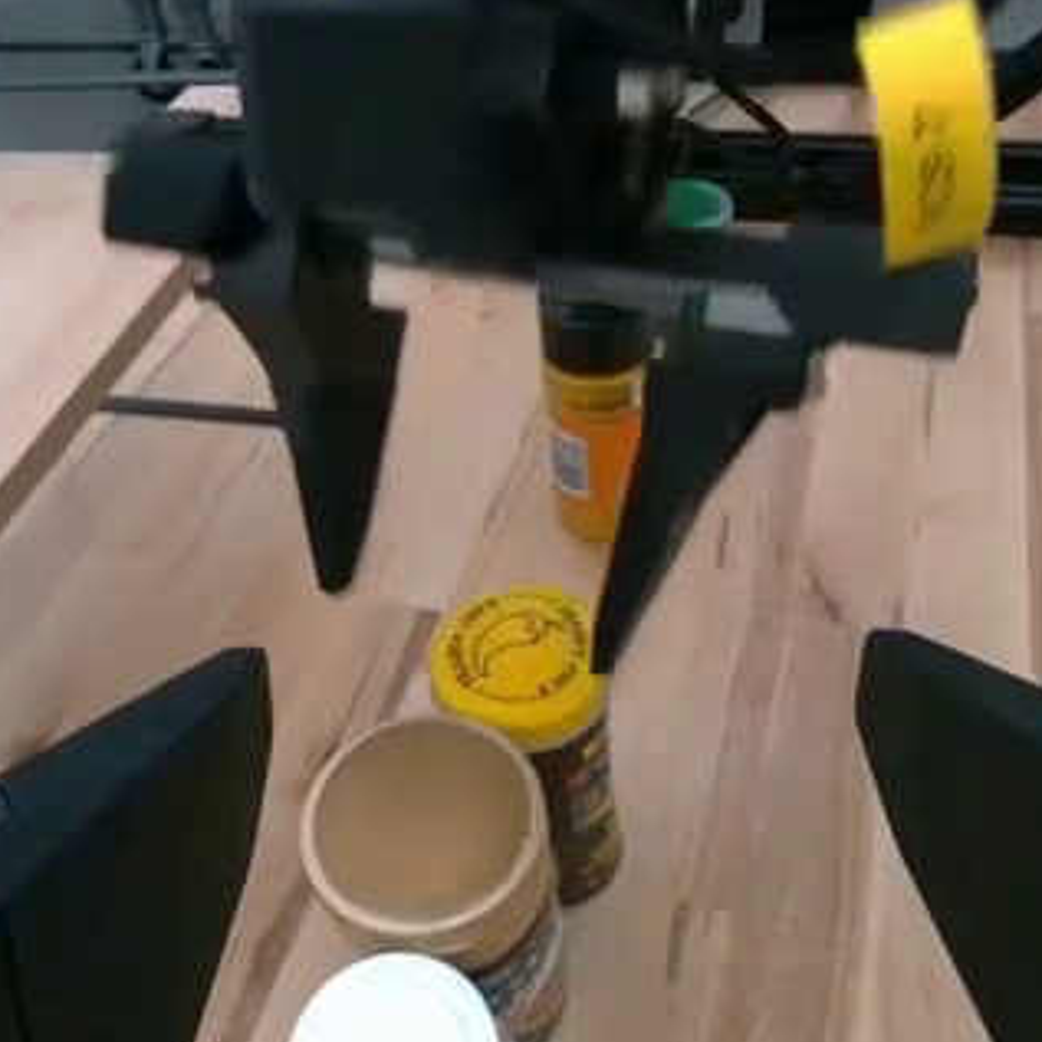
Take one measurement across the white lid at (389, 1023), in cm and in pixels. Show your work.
Real size ≈ 4.2 cm
Opposite edges: (297, 1023), (494, 1023)
Size in the image = 494 − 297 = 197 px
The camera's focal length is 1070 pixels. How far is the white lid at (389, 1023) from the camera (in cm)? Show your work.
Distance from the camera = focal length × real size / size in the image = 1070 × 4.2 / 197 = 22.8 cm
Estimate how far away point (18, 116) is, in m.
2.74
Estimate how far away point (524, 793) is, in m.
0.25
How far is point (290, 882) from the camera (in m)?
0.36
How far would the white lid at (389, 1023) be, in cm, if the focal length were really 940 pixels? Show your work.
Distance from the camera = focal length × real size / size in the image = 940 × 4.2 / 197 = 20.0 cm
